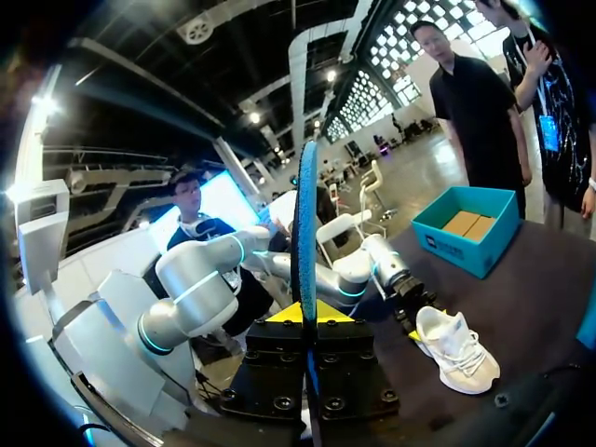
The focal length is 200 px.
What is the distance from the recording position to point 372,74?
18.265 feet

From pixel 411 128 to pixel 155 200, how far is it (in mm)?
9575

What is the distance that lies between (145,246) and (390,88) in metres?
8.282

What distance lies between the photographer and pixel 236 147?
6464 millimetres

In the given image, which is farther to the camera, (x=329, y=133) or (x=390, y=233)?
(x=329, y=133)

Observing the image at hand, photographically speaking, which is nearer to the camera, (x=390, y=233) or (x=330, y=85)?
(x=390, y=233)

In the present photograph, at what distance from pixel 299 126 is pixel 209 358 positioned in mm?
7852

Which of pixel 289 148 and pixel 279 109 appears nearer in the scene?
pixel 279 109

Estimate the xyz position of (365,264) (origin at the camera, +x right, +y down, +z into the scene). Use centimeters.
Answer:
(16.6, 11.0, 57.7)

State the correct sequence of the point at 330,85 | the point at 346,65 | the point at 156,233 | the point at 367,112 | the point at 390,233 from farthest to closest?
the point at 367,112 > the point at 330,85 > the point at 346,65 > the point at 390,233 > the point at 156,233

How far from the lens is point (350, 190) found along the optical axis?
5.963 metres

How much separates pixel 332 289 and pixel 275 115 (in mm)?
7415

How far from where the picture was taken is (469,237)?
58.0 centimetres

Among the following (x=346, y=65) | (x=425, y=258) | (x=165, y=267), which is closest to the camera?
(x=165, y=267)

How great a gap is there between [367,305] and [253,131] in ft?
24.918

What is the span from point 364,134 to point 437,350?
8023 millimetres

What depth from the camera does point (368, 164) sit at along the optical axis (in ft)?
22.793

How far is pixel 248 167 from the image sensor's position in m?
7.301

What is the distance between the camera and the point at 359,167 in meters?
7.008

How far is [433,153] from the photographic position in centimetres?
446.2

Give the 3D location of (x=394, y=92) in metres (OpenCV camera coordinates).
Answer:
(3.118, -5.118, 5.570)

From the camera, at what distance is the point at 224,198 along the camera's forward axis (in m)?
1.781

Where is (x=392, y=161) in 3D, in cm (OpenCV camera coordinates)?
(270.8, -224.8, 588.0)
